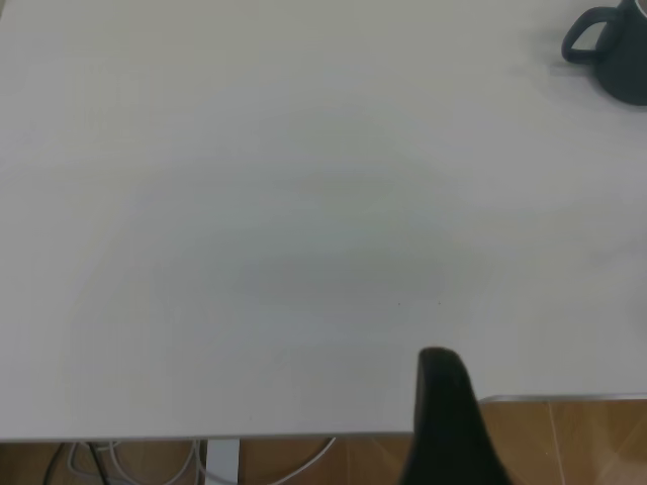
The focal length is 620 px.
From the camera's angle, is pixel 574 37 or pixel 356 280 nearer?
pixel 356 280

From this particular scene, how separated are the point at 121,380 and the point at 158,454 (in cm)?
9.5

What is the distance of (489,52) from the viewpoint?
611mm

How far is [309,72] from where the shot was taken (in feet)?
1.969

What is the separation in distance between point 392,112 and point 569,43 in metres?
0.169

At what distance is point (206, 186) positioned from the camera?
54.2 cm

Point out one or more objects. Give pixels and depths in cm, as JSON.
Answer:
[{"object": "mug", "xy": [611, 51], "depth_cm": 54.8}]

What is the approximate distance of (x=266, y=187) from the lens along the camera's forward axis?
54.1 centimetres

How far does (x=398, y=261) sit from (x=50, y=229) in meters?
0.293

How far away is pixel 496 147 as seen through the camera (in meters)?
0.560

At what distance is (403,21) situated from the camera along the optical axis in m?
0.630

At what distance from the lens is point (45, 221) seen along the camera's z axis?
1.727ft

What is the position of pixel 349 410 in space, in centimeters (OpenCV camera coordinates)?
(1.4, 11.8, 45.4)

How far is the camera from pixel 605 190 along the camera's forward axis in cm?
53.8

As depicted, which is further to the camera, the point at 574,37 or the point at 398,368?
the point at 574,37

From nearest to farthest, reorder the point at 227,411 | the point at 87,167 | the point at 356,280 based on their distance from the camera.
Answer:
the point at 227,411 → the point at 356,280 → the point at 87,167

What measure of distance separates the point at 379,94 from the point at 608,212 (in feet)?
0.751

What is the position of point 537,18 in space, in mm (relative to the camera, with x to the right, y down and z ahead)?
(208, -234, 630)
